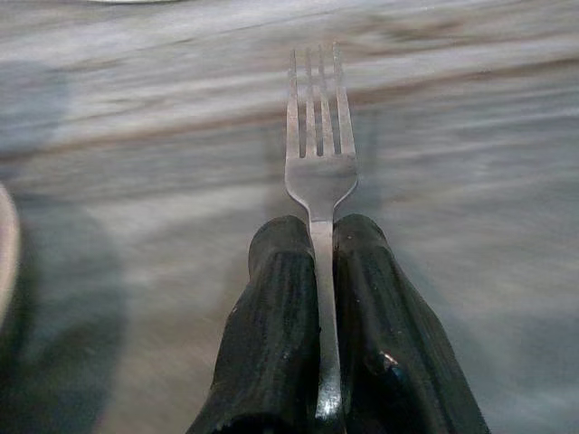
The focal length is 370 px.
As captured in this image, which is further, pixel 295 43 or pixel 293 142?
pixel 295 43

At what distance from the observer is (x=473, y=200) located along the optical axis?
0.360 ft

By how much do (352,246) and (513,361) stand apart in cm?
4.4

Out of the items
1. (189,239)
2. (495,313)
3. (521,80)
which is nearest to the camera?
(495,313)

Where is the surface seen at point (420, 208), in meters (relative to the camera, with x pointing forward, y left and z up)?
(0.109, -0.039, 0.001)

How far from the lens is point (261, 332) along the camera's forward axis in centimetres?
6.1

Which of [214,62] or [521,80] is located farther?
[214,62]

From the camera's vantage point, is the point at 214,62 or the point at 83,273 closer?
the point at 83,273

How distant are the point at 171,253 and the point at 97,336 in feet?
0.094

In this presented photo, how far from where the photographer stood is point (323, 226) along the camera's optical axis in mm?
108

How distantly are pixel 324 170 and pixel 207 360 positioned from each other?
0.068 m

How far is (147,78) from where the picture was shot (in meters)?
0.173

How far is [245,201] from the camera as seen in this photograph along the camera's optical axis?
117mm

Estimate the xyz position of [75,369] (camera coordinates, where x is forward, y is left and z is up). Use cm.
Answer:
(9.1, 5.3, -3.9)

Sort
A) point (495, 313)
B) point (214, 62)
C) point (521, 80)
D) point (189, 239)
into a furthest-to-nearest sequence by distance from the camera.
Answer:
point (214, 62)
point (521, 80)
point (189, 239)
point (495, 313)

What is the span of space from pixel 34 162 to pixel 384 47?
6.11 inches

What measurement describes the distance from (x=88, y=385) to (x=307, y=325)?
0.062 metres

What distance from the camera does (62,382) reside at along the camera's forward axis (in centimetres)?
8.9

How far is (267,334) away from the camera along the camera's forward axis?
6.1cm

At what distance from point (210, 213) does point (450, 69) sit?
0.377 ft

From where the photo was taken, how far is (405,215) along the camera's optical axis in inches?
4.24

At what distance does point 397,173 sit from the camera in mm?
118

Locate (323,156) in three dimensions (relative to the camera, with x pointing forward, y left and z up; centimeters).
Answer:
(12.6, -1.2, 1.9)
